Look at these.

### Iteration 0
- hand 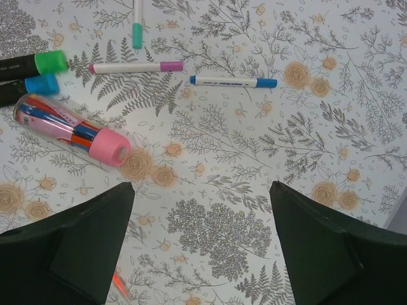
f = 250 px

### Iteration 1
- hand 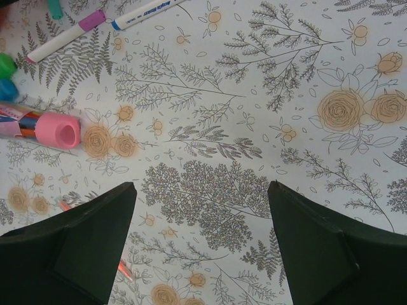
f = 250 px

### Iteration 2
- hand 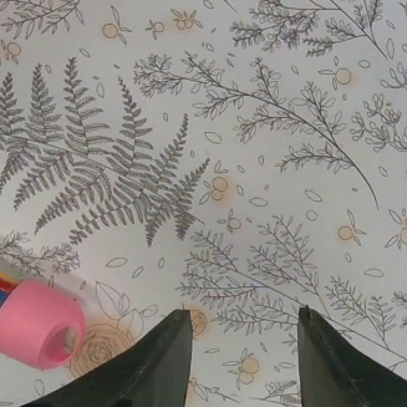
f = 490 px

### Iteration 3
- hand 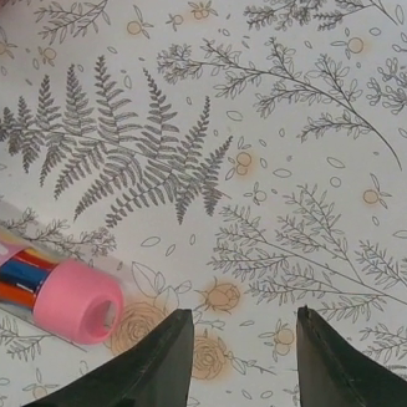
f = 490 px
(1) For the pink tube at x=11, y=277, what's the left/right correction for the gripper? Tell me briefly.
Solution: Around 12.9 centimetres to the left.
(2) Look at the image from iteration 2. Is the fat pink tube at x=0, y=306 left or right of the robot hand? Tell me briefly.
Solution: Left!
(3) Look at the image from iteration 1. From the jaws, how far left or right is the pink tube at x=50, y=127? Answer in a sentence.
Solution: It's 17.4 centimetres to the left.
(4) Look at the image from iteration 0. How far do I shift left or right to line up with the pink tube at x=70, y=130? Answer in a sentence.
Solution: My estimate is 15.7 centimetres to the left.
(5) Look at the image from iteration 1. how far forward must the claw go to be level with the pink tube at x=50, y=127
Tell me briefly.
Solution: Around 12.5 centimetres to go.
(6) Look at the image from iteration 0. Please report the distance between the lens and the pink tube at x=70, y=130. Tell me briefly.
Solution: Estimated at 29.2 centimetres.
